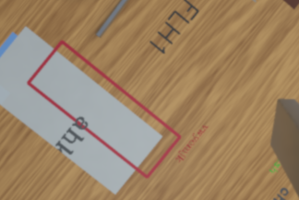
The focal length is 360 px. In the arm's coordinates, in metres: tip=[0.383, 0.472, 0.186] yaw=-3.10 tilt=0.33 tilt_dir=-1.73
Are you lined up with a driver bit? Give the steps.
Driver bit: at (120, 6)
Spot straight below the gripper: (127, 77)
Offset right in the image ~ -0.008 m
Offset up in the image ~ 0.072 m
Image right, in the arm's axes = (cos(yaw), sin(yaw)) = (cos(-3.10), sin(-3.10)) = (-0.999, -0.042)
Image up, in the arm's axes = (-sin(yaw), cos(yaw)) = (0.042, -0.999)
Move = offset right * image right + offset up * image up = -0.008 * (-0.999, -0.042) + 0.072 * (0.042, -0.999) = (0.011, -0.072) m
Target = tip + move = (0.383, 0.472) + (0.011, -0.072) = (0.394, 0.400) m
Distance to move = sqrt(0.011**2 + (-0.072)**2) = 0.073 m
Lined up (within 0.02 m)? 0.073 >= 0.02, so no
